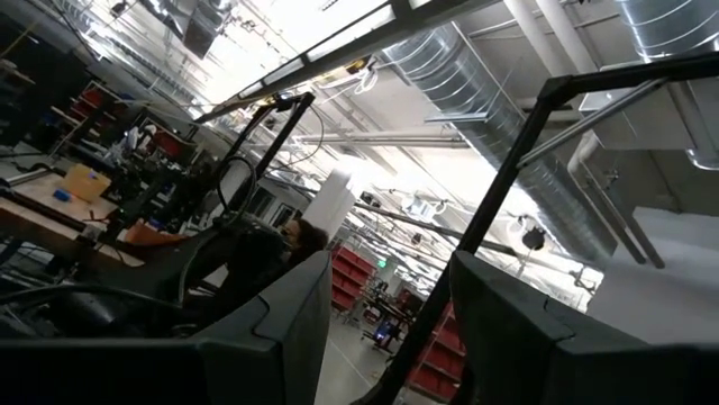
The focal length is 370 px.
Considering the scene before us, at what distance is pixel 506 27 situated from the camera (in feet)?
7.912

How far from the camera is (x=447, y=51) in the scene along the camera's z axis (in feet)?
8.017

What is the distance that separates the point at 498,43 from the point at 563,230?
196.5cm

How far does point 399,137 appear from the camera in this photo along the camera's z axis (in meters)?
4.372

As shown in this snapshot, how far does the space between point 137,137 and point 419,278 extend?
4.135m

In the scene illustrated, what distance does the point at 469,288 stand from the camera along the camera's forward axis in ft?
0.299

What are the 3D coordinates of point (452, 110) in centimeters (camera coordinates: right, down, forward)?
(70.0, -73.2, 281.7)

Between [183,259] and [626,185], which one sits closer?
[183,259]

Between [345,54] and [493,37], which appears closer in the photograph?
[345,54]

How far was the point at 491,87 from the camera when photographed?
2.672 m

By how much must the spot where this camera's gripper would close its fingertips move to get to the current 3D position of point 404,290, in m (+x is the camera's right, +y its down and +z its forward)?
(0.645, 1.274, 5.416)

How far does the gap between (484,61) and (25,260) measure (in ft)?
11.031

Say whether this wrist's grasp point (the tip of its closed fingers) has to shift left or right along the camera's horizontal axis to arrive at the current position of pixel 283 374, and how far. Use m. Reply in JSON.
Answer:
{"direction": "left", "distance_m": 0.023}

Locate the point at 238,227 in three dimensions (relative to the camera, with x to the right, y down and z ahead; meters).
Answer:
(-0.162, 0.029, 0.480)

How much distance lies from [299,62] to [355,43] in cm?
85.7

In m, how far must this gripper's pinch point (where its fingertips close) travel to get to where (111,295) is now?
0.344

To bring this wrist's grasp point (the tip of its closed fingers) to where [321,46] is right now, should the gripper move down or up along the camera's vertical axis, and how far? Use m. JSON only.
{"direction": "up", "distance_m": 1.068}

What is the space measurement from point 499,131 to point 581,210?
131.8 centimetres

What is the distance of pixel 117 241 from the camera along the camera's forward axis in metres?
1.476

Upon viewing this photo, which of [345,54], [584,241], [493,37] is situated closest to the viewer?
[345,54]

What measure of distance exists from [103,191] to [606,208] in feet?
11.149

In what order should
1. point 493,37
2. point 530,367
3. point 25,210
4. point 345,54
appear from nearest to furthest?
point 530,367
point 25,210
point 345,54
point 493,37

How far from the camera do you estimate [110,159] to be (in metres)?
2.445

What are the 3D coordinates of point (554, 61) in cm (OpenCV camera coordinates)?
(117.4, -87.8, 220.0)

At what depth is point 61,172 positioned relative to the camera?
2.001 m

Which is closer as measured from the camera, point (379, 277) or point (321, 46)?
point (321, 46)

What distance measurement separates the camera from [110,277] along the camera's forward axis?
1.205 ft
